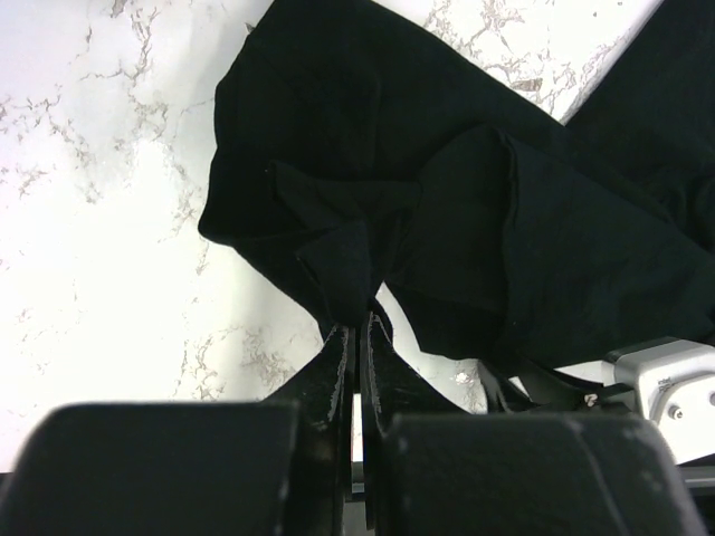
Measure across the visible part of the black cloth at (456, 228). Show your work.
Real size: about 21.4 cm
Opposite edges: (456, 54), (456, 357)
Size in the image = 357 - 54 = 303 px
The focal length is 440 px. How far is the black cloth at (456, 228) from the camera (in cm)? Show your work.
Depth = focal length * real size / size in the image = 440 * 21.4 / 303 = 31.1 cm
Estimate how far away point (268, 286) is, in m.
0.29
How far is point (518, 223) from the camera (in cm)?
32.6
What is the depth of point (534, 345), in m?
0.35
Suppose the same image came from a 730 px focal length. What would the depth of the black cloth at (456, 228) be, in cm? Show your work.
Depth = focal length * real size / size in the image = 730 * 21.4 / 303 = 51.6 cm
